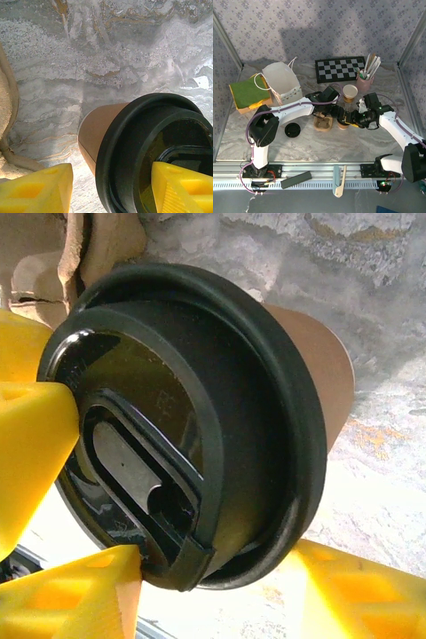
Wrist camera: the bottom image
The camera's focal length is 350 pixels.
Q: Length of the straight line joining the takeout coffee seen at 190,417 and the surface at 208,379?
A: 0.009 meters
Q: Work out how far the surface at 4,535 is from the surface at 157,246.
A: 0.167 meters
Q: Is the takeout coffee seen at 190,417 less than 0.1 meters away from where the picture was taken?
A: yes
